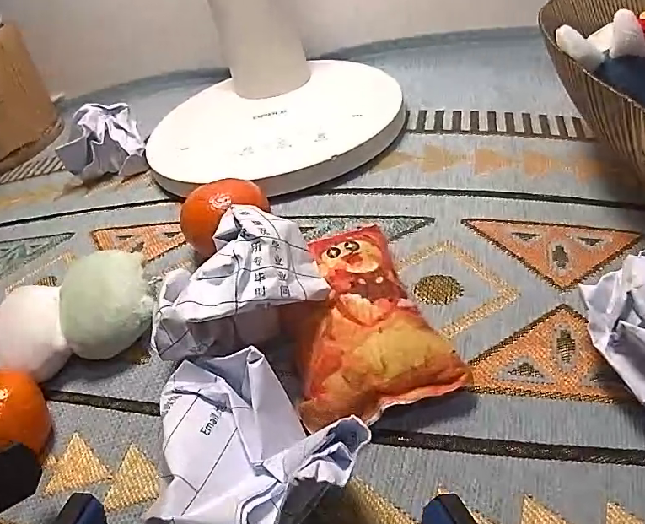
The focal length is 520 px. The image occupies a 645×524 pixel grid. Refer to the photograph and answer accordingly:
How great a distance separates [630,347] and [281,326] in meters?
0.115

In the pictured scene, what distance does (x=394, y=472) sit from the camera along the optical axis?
0.481ft

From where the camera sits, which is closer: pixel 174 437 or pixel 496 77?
pixel 174 437

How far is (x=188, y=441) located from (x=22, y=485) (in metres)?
0.062

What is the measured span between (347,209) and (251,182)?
0.158 feet

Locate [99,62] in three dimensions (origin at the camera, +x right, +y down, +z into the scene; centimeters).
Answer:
(-18.9, -18.8, 41.3)

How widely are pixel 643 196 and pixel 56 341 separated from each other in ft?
0.911

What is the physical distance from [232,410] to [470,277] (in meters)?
0.109

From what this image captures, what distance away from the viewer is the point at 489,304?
0.621 ft

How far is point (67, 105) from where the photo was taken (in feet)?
1.462

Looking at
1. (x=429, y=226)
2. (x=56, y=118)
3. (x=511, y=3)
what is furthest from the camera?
(x=56, y=118)

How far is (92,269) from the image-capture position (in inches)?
7.87

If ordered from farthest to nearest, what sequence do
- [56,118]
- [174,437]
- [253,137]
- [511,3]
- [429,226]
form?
1. [56,118]
2. [511,3]
3. [253,137]
4. [429,226]
5. [174,437]

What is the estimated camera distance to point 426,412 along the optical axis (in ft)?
0.526

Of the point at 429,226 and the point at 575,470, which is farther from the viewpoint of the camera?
the point at 429,226

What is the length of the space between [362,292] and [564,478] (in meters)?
0.088

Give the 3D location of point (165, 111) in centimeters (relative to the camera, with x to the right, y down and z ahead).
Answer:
(-11.8, -12.1, 38.3)

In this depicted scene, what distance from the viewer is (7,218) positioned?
1.068 ft

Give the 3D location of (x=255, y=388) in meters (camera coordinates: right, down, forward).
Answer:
(-0.019, 0.035, 0.142)

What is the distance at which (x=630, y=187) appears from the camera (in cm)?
22.9

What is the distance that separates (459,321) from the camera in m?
0.185

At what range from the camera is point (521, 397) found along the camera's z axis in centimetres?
15.7

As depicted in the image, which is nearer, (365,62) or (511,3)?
(511,3)
